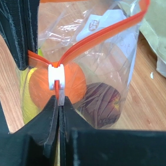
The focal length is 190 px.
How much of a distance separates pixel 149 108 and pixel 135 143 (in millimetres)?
402

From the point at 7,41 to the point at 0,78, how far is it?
0.287m

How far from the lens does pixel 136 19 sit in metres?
0.159

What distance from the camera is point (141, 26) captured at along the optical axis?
17.17 inches

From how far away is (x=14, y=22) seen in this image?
0.110 metres

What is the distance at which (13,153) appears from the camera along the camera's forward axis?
3.1 centimetres

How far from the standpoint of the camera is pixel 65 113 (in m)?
0.107

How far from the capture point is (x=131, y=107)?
0.409 metres

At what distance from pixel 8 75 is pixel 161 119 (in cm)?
33.0

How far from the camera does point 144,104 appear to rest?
0.416 metres

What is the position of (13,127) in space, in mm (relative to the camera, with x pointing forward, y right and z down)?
(352, -134, 85)

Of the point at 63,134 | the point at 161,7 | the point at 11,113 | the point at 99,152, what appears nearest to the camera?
the point at 99,152

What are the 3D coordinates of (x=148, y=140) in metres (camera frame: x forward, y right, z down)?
(0.035, 0.011, 0.010)

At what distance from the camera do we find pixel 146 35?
1.412ft

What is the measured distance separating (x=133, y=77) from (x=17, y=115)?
26.2 cm

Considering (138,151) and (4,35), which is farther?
(4,35)

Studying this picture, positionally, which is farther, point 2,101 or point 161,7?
point 161,7
